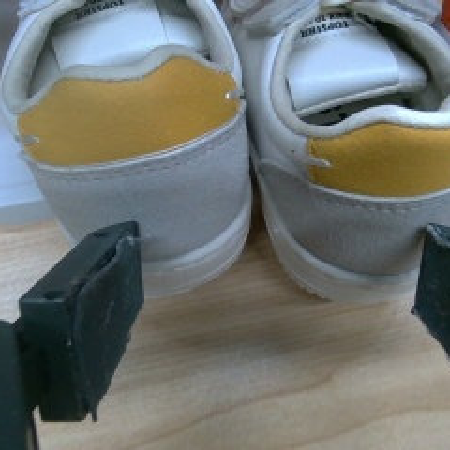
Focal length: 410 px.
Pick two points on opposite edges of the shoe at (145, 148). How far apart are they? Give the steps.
Physical size ≈ 5.4 cm
Edge pixels: (23, 148), (248, 148)
Apparent size = 248 − 23 = 225 px
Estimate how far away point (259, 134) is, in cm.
11.1
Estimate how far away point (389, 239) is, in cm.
9.1
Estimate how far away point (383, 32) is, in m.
0.112
